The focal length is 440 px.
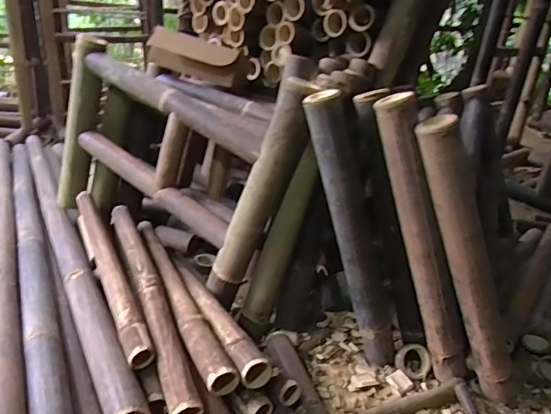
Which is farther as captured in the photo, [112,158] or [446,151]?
[112,158]

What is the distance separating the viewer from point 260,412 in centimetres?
75.0

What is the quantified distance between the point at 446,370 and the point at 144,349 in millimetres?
612

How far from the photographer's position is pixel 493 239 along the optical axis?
1.058 meters

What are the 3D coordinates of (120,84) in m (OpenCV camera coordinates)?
(-0.378, -0.298, 1.079)

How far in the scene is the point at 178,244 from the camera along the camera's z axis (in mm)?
1315

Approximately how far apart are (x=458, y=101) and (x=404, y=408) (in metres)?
0.847

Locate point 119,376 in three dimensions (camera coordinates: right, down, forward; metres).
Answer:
(-0.255, 0.276, 0.727)

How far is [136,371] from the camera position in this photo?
0.772 metres

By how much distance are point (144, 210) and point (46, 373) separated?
0.752 meters

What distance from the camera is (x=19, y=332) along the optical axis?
0.829 m

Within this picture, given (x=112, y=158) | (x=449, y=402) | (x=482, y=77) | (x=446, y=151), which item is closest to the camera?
(x=446, y=151)

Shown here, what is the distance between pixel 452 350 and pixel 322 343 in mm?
285

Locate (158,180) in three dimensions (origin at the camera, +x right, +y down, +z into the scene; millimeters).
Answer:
(-283, -65, 1075)

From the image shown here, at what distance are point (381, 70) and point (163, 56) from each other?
2.049ft

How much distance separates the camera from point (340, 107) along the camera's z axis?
0.778 meters

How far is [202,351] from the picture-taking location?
76.7 centimetres

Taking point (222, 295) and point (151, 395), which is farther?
point (222, 295)

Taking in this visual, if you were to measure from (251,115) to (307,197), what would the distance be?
0.326 meters

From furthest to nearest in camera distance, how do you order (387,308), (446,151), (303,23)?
(303,23) > (387,308) > (446,151)

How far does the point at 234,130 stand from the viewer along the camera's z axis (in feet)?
3.046

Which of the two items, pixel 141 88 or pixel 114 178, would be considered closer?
pixel 141 88

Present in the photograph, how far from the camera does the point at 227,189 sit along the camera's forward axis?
1175 mm
